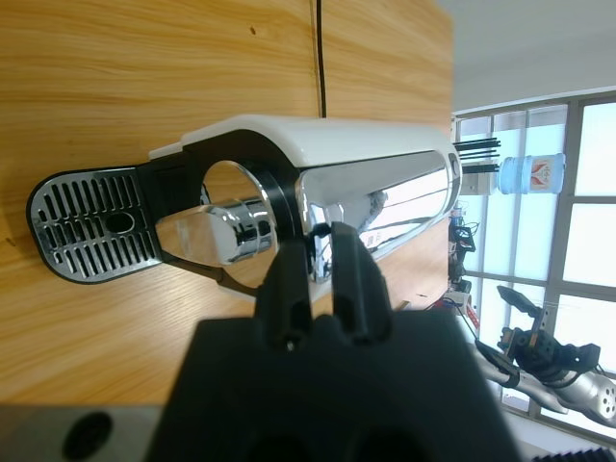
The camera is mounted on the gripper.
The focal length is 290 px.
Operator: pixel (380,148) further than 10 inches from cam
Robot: no
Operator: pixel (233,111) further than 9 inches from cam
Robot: yes
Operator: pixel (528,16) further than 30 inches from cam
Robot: yes
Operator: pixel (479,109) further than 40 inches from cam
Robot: yes
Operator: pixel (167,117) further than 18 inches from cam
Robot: no
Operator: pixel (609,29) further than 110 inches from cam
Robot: no
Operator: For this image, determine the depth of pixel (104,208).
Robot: 8.6 inches
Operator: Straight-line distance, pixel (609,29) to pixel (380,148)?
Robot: 85.2 inches
